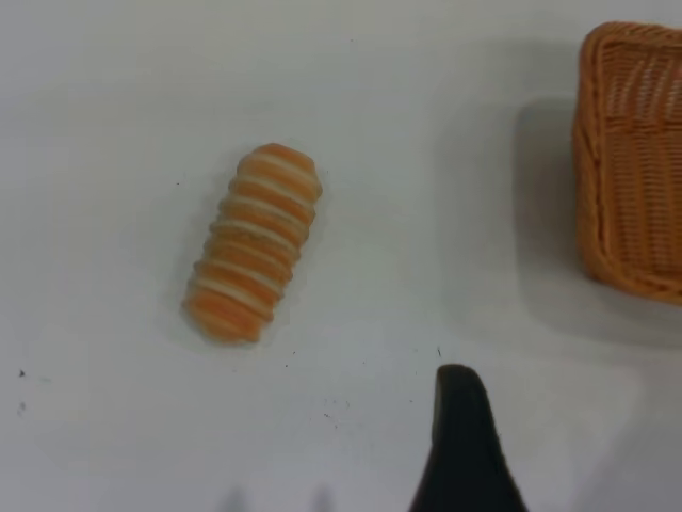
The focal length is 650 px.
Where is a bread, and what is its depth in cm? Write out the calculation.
Pixel: (259, 232)
Edges: (211, 227), (295, 260)
Apparent span = √((295 - 211)² + (260 - 227)²) = 90 px
Physical span ≈ 6.0 cm
Depth = focal length × physical span / apparent span = 650 × 6.0 / 90 = 43.3 cm
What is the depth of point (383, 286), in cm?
47.5
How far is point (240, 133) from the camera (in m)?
0.502
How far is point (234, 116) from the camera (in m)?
0.506
